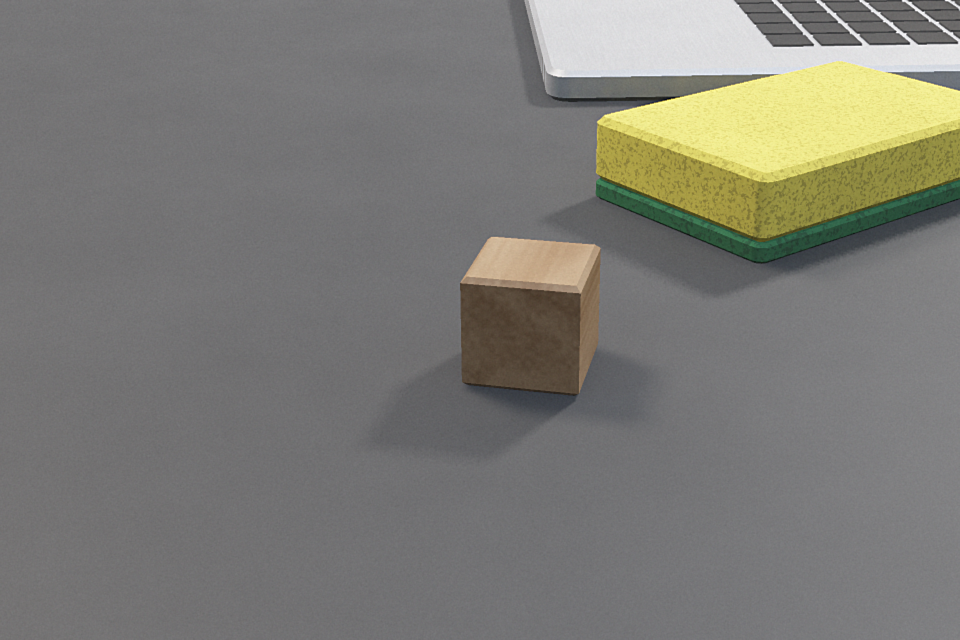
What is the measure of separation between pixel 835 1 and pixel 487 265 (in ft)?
1.210

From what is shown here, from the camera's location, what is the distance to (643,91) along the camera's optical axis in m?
0.540

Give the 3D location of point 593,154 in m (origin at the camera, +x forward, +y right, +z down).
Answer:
(0.485, 0.038, -0.056)

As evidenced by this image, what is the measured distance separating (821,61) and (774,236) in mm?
176

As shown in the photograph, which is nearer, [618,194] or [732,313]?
[732,313]

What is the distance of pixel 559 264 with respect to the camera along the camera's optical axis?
327mm

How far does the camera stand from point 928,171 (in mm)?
426

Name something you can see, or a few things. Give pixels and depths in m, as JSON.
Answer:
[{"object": "cube", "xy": [530, 315], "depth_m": 0.320}]

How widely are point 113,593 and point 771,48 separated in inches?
15.22

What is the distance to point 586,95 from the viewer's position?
1.771 feet

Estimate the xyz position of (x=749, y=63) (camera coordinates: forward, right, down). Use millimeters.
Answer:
(544, 102, -97)

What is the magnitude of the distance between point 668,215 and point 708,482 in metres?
0.143

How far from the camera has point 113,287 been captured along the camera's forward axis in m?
0.387

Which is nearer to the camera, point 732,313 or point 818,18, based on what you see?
point 732,313

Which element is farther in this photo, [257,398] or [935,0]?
[935,0]

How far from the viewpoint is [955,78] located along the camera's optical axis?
54.1 centimetres

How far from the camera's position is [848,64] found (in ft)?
1.600

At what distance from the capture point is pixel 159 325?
364 millimetres
